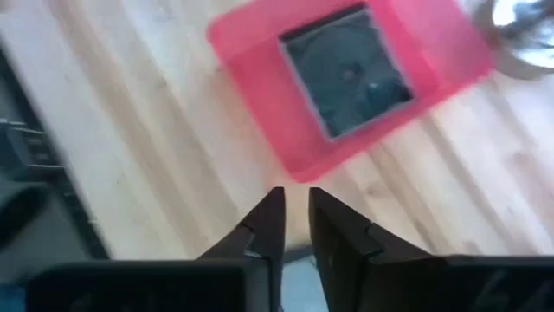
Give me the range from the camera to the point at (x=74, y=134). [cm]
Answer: approximately 31.4 cm
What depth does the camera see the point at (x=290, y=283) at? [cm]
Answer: approximately 30.3 cm
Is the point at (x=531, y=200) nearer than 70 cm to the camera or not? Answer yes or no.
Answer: yes
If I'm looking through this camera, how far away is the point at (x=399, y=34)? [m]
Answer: approximately 0.364 m
